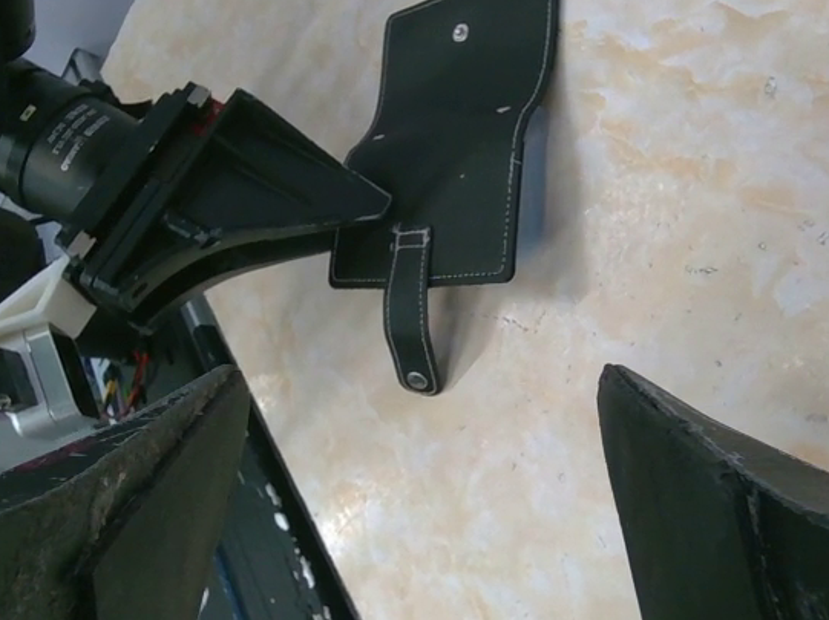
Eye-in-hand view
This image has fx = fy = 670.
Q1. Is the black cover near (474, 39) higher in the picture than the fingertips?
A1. Yes.

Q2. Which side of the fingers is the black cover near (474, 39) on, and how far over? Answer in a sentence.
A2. With respect to the gripper tips, the lateral displacement of the black cover near (474, 39) is 21 mm right.

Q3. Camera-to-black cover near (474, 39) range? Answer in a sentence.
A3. In camera coordinates, the black cover near (474, 39) has a depth of 316 mm.

